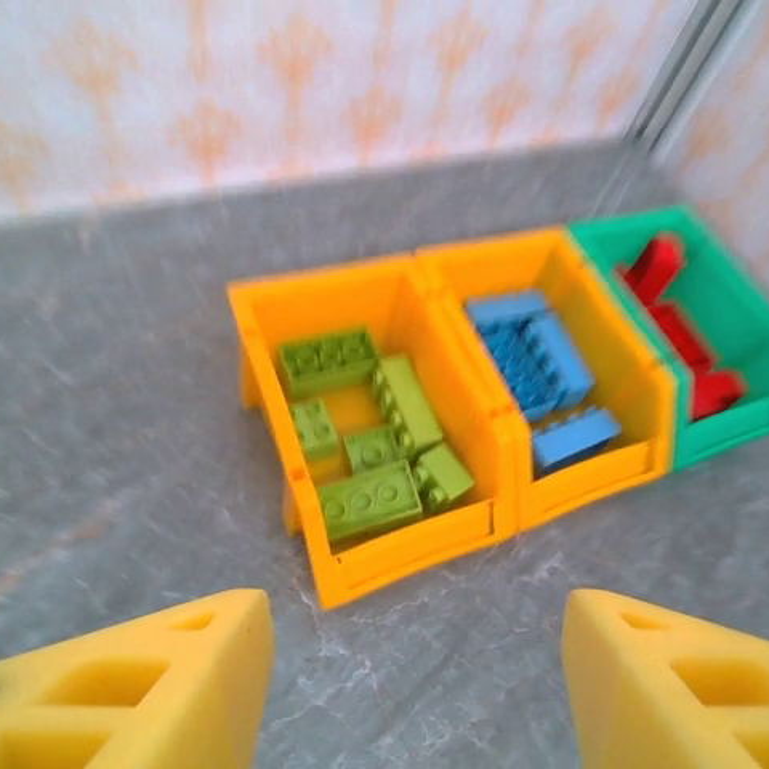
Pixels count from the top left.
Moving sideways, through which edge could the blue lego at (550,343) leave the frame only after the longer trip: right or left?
Left.
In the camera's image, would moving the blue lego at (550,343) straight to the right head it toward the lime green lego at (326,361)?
No.
